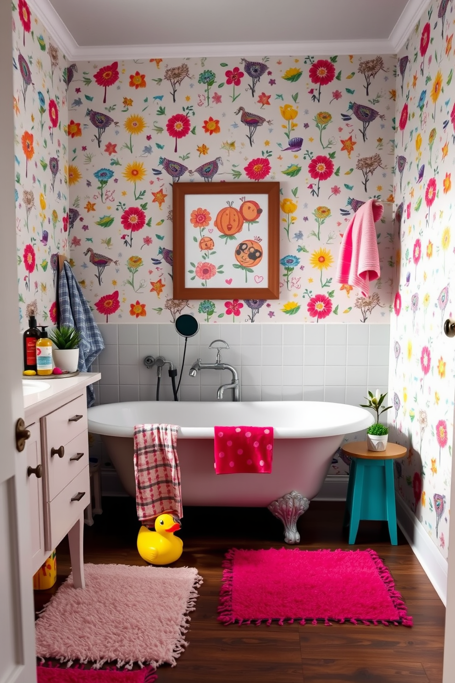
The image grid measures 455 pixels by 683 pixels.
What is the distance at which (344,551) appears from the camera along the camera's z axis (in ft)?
9.21

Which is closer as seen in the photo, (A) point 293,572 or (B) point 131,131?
(A) point 293,572

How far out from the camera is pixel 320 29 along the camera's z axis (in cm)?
323

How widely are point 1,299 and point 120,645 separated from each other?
1553 mm

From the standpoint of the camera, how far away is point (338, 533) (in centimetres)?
305

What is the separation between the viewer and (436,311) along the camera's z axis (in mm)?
2646

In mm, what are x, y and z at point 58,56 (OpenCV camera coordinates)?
(-1039, -1745, 3316)

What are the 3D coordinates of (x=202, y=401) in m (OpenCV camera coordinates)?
(-0.17, 0.40, 3.61)

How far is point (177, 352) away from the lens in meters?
3.64

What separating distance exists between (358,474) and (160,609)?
125 cm

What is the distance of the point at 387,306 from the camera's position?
353cm

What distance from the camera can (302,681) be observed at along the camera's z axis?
1.88m

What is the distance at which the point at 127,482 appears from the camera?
302 cm

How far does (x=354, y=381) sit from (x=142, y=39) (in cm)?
255

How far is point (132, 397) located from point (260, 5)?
8.10 feet

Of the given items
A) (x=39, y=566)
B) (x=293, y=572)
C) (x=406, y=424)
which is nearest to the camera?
(x=39, y=566)

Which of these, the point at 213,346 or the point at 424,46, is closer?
the point at 424,46

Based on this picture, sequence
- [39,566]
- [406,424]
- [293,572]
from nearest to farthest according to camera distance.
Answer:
1. [39,566]
2. [293,572]
3. [406,424]

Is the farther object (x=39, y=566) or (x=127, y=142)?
(x=127, y=142)

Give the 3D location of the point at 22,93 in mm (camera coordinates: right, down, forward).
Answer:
(-1075, -1299, 2840)

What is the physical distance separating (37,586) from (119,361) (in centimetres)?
154

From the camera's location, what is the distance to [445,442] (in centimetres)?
252

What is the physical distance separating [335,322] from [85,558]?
81.3 inches
